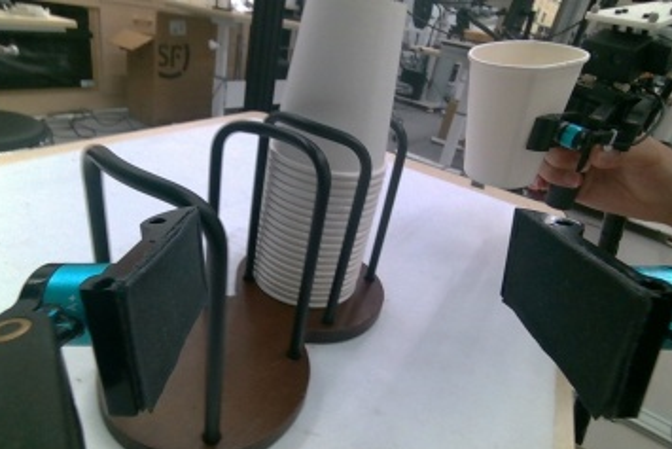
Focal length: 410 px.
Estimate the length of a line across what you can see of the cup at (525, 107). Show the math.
Physical size: about 10.5 cm
Edges: (523, 187), (528, 41)
Apparent size = sqrt((528 - 523)^2 + (187 - 41)^2) = 146 px
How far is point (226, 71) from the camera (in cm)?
247.5
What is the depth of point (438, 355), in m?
0.27
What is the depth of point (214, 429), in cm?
17.4
